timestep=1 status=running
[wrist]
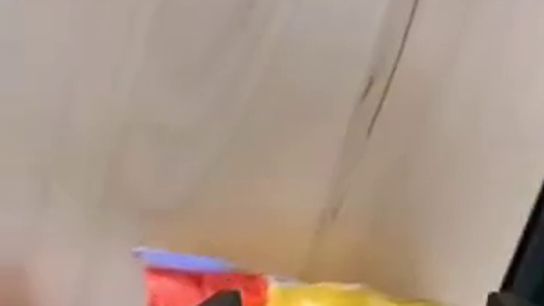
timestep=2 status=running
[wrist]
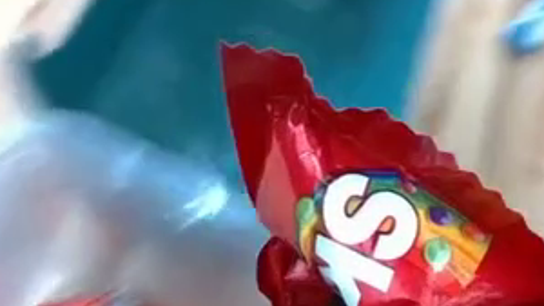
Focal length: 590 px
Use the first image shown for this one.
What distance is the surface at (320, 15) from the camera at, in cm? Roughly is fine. 13 cm.
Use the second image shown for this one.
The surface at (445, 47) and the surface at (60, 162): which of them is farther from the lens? The surface at (445, 47).
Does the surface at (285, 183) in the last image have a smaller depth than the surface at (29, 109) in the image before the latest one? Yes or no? Yes.
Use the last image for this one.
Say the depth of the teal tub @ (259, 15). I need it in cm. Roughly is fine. 47 cm.
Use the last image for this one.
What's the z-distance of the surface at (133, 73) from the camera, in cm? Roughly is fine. 42 cm.
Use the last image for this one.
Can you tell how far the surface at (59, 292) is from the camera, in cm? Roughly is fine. 35 cm.
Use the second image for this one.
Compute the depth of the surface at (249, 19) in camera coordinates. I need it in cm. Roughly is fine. 47 cm.
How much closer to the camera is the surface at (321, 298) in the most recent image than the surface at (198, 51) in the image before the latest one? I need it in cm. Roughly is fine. 3 cm.
